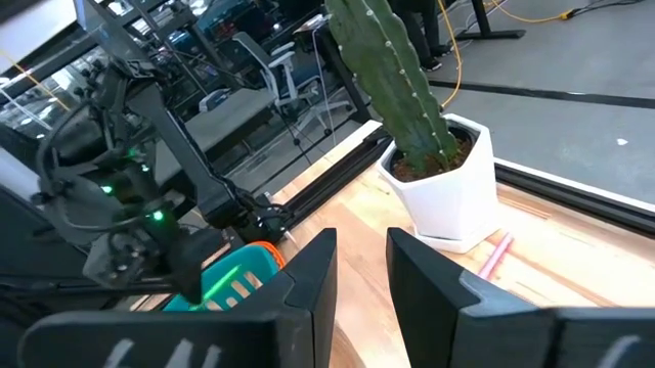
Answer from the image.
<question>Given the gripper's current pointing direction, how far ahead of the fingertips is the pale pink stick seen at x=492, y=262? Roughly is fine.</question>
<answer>26 centimeters or so.</answer>
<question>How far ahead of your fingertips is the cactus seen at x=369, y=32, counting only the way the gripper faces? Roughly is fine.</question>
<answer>Roughly 25 centimeters.</answer>
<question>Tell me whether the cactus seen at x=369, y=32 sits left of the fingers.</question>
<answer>nope</answer>
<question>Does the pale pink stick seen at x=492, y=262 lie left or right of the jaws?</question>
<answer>Easy: right.</answer>
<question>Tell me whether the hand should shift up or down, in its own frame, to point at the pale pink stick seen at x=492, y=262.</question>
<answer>Move down.</answer>
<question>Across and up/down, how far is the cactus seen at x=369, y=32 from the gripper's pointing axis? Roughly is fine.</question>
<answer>It's 2 centimeters to the right and 8 centimeters up.</answer>
